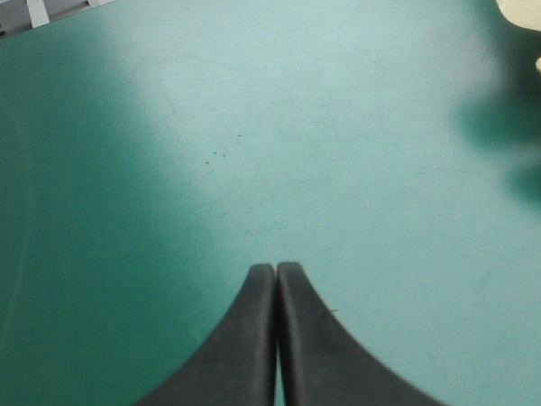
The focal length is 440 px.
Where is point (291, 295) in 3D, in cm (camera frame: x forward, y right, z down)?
(9.8, 0.5, 2.0)

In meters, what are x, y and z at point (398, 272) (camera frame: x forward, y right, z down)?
(0.294, 0.083, 0.045)

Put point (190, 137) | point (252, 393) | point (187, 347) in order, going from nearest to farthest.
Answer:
1. point (252, 393)
2. point (187, 347)
3. point (190, 137)

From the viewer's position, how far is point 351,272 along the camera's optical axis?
299mm

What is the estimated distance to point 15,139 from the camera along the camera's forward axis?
45.7 centimetres

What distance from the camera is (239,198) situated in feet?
1.168

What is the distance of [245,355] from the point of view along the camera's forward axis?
3.00 inches

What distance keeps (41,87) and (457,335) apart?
0.501 meters

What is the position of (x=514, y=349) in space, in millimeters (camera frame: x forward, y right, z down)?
(254, 135, 81)

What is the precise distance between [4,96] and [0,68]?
77 millimetres

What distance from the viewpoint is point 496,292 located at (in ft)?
0.904

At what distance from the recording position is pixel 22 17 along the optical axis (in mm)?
2931

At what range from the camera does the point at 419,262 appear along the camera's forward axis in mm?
297

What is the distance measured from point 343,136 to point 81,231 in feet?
0.752

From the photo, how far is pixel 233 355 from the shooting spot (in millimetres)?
77

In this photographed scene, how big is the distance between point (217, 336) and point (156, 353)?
0.221 metres

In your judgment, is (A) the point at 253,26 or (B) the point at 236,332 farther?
(A) the point at 253,26

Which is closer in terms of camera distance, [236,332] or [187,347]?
[236,332]

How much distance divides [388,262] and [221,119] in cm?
21.4

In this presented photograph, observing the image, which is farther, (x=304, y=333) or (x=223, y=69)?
(x=223, y=69)

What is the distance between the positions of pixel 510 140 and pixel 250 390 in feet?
1.165

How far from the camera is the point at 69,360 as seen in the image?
0.289 meters

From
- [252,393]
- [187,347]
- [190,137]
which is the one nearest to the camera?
[252,393]
